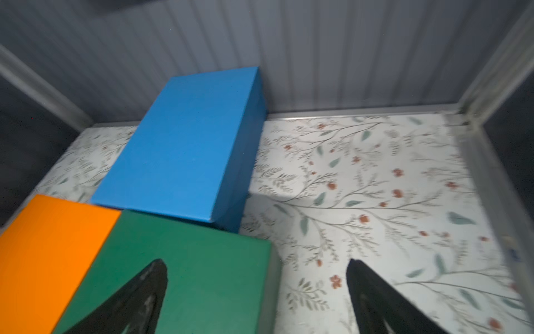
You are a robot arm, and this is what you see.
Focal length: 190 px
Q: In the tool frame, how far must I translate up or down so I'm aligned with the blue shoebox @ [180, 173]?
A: 66 millimetres down
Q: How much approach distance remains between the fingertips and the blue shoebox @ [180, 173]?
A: 213 millimetres
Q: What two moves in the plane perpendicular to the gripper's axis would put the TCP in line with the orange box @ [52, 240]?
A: 346 millimetres left; 159 millimetres down
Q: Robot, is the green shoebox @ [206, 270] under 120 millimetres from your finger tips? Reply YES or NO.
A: NO
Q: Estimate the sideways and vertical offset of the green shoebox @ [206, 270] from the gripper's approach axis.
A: 64 millimetres left; 120 millimetres down
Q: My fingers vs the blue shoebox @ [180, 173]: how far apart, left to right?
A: 134 millimetres left
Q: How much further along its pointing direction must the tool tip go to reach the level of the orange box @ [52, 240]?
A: 161 millimetres
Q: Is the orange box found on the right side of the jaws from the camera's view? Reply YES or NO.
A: NO
